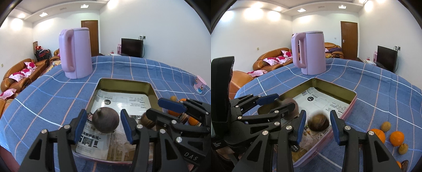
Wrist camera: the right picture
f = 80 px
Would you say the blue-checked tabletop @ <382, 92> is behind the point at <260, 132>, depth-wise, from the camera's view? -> yes
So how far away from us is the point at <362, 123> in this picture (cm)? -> 15.4 centimetres
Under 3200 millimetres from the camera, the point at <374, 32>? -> yes
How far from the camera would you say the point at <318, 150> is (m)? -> 0.106 metres
